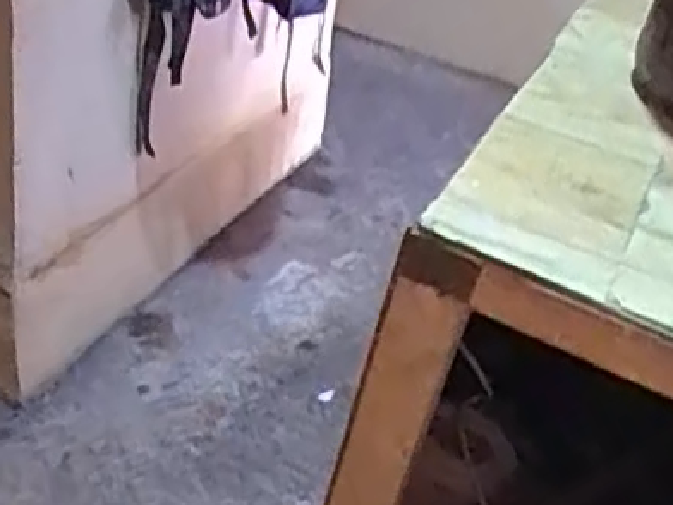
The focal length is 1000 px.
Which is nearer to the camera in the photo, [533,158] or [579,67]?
[533,158]

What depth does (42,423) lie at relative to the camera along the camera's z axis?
1.620 meters

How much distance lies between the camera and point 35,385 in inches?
63.12

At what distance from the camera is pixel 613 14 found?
890 mm

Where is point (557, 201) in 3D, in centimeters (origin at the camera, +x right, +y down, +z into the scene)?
(13.3, -3.2, 62.8)

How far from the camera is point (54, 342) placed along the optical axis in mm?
1619

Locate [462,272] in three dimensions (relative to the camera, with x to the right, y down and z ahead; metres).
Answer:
(0.071, 0.011, 0.586)

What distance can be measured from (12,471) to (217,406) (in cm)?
36.9

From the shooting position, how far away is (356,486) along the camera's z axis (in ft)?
2.289

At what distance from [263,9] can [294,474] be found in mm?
782

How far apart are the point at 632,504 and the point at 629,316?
0.327 metres

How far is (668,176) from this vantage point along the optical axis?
68.1 cm

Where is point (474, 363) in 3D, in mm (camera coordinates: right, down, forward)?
(114, 93, 864)

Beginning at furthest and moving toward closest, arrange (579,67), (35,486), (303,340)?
(303,340) → (35,486) → (579,67)

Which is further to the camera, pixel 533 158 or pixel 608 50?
pixel 608 50

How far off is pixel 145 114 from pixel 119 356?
432 mm

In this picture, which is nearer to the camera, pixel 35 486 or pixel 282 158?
pixel 35 486

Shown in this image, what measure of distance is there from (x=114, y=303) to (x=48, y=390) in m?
0.264

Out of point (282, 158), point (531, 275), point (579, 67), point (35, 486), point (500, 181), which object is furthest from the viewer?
point (282, 158)

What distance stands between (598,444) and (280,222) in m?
1.413

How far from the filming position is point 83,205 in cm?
154.9

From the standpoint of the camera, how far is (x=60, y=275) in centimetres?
160.1

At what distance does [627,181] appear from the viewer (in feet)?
2.184
